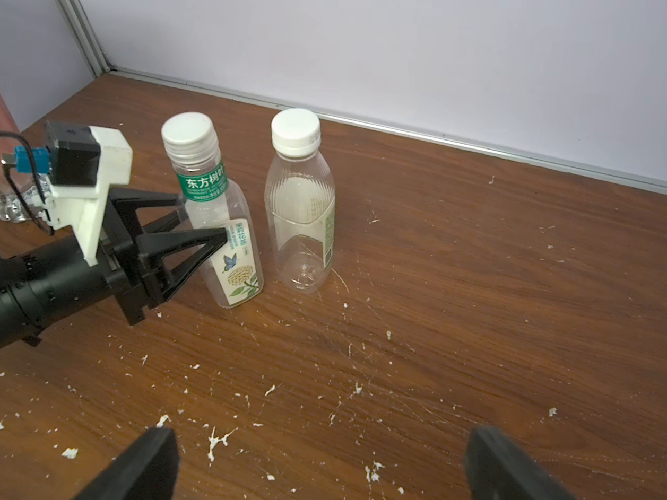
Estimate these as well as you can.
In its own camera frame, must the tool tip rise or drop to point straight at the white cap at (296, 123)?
Up
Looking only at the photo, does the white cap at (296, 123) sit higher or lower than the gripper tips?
Higher
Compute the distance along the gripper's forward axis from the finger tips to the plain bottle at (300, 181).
244 mm
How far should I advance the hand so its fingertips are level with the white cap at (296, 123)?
249 mm
